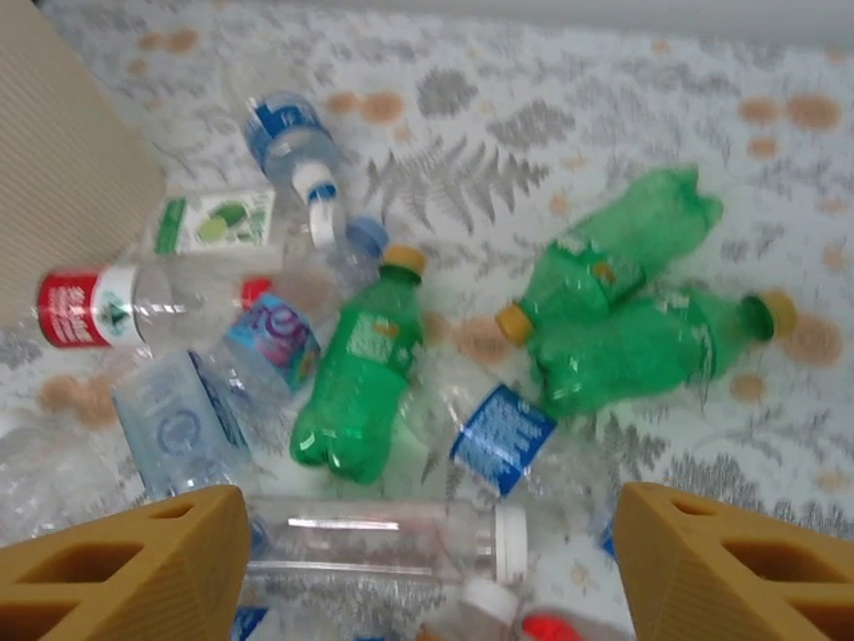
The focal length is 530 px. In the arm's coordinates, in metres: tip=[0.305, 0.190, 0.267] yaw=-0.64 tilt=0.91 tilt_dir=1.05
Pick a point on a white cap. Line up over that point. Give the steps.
White cap: pixel (511, 542)
Going straight down, the gripper lands at: (490, 550)
Offset right in the picture ≈ 0.011 m
Offset up in the picture ≈ 0.003 m
Picture right, in the arm's axes = (cos(yaw), sin(yaw)) = (cos(-0.64), sin(-0.64)) = (0.802, -0.597)
Picture up, in the arm's axes = (-sin(yaw), cos(yaw)) = (0.597, 0.802)
Move = offset right · picture right + offset up · picture up = 0.011 · (0.802, -0.597) + 0.003 · (0.597, 0.802) = (0.011, -0.004) m
Target = tip + move = (0.305, 0.190) + (0.011, -0.004) = (0.316, 0.186) m
Distance to move = √(0.011² + (-0.004)²) = 0.012 m
Lined up already (within 0.02 m)? 0.012 < 0.02, so yes
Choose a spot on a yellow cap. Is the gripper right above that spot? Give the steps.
Yellow cap: pixel (403, 259)
Going straight down, the gripper lands at: (490, 550)
Offset right in the picture ≈ -0.051 m
Offset up in the picture ≈ 0.185 m
Picture right, in the arm's axes = (cos(yaw), sin(yaw)) = (cos(-0.64), sin(-0.64)) = (0.802, -0.597)
Picture up, in the arm's axes = (-sin(yaw), cos(yaw)) = (0.597, 0.802)
Move = offset right · picture right + offset up · picture up = -0.051 · (0.802, -0.597) + 0.185 · (0.597, 0.802) = (0.070, 0.179) m
Target = tip + move = (0.305, 0.190) + (0.070, 0.179) = (0.375, 0.369) m
Distance to move = √(0.070² + 0.179²) = 0.192 m
Lined up (within 0.02 m)? 0.192 ≥ 0.02, so no
